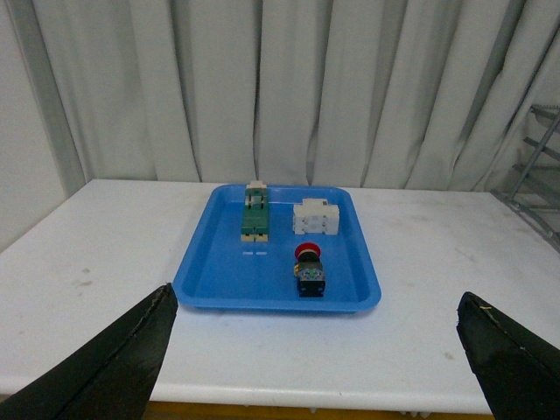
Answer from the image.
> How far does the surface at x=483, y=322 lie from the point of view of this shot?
Roughly 8.7 cm.
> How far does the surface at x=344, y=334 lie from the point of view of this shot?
Roughly 41.6 cm.
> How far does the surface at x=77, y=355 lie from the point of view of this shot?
Roughly 7.0 cm.
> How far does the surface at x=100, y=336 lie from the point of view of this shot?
Roughly 7.6 cm.
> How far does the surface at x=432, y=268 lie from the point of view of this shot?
Roughly 52.8 cm.
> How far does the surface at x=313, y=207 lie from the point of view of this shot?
Roughly 59.6 cm.
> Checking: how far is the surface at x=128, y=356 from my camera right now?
Looks like 7.5 cm.
